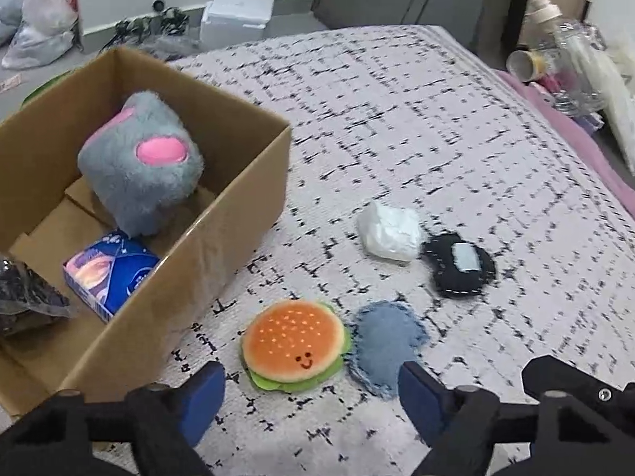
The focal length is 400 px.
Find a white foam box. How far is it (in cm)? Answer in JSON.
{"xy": [237, 17], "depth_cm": 100.0}
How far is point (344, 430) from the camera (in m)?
0.219
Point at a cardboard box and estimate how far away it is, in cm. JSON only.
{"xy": [189, 291], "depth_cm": 19.4}
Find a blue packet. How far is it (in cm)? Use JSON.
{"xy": [110, 277], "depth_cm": 21.2}
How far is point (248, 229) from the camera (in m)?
0.226
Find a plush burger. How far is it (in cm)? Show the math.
Position in the image: (294, 344)
Endpoints: (245, 369), (341, 321)
Span in pixels = √((341 - 245)² + (369 - 321)²) = 107 px
True span ≈ 6.1 cm
Depth = focal length · true span / span in pixels = 400 · 6.1 / 107 = 22.8 cm
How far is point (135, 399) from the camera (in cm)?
9.0
